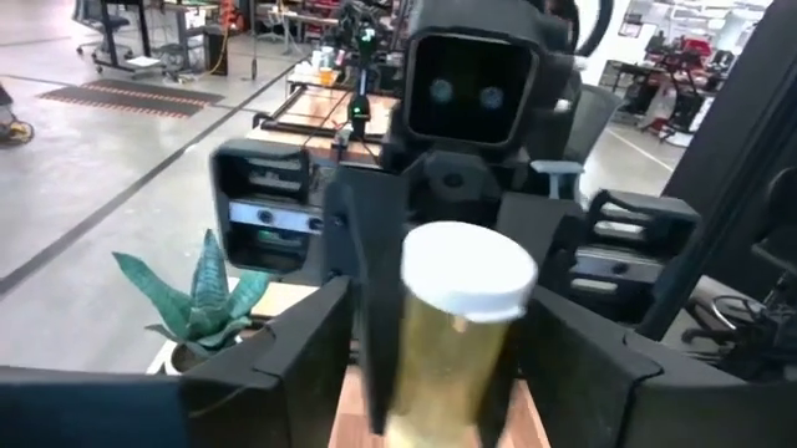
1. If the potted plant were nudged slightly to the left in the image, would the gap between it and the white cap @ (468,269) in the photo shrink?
no
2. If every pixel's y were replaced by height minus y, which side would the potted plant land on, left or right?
left
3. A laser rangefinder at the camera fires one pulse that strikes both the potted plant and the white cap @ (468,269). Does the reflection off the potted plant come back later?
yes
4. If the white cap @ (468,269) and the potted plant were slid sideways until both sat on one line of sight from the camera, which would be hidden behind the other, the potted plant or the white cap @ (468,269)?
the potted plant
